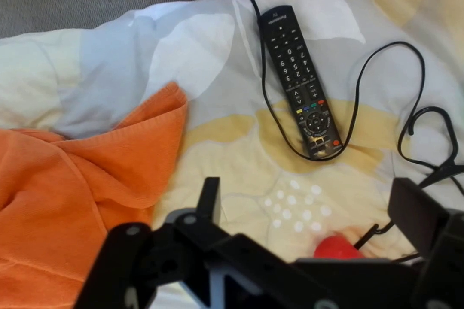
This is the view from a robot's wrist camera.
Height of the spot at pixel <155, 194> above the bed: 3.5 centimeters
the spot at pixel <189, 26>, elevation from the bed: 0.0 centimeters
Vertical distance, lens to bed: 45.1 centimeters
